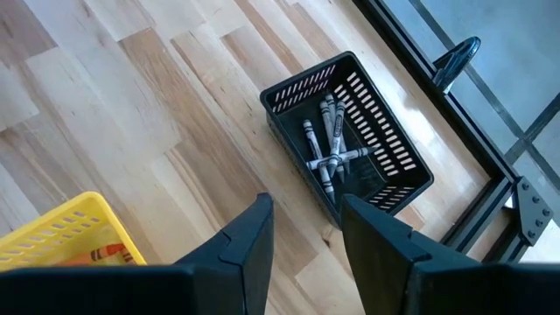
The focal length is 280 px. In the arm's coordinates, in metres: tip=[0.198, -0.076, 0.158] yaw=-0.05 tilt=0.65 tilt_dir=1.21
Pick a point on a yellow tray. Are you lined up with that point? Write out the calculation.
Yellow tray: pixel (79, 227)
Where the gripper would land if lowered vertically: (254, 220)
Offset right in the image ~ -0.137 m
Offset up in the image ~ -0.010 m
Image right, in the arm's axes = (cos(yaw), sin(yaw)) = (cos(-0.05), sin(-0.05)) = (0.999, -0.050)
Image up, in the arm's axes = (-sin(yaw), cos(yaw)) = (0.050, 0.999)
Move = offset right * image right + offset up * image up = -0.137 * (0.999, -0.050) + (-0.010) * (0.050, 0.999) = (-0.137, -0.003) m
Goal = tip + move = (0.198, -0.076) + (-0.137, -0.003) = (0.061, -0.079) m
Distance to move = sqrt((-0.137)**2 + (-0.003)**2) = 0.137 m
Lined up (within 0.02 m)? 0.137 >= 0.02, so no
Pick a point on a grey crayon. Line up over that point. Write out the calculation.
Grey crayon: pixel (308, 127)
Where the gripper would land if lowered vertically: (254, 220)
Offset right in the image ~ 0.052 m
Offset up in the image ~ 0.096 m
Image right, in the arm's axes = (cos(yaw), sin(yaw)) = (cos(-0.05), sin(-0.05)) = (0.999, -0.050)
Image up, in the arm's axes = (-sin(yaw), cos(yaw)) = (0.050, 0.999)
Move = offset right * image right + offset up * image up = 0.052 * (0.999, -0.050) + 0.096 * (0.050, 0.999) = (0.057, 0.093) m
Goal = tip + move = (0.198, -0.076) + (0.057, 0.093) = (0.255, 0.017) m
Distance to move = sqrt(0.057**2 + 0.093**2) = 0.109 m
Lined up before the move (within 0.02 m)? 0.109 >= 0.02, so no
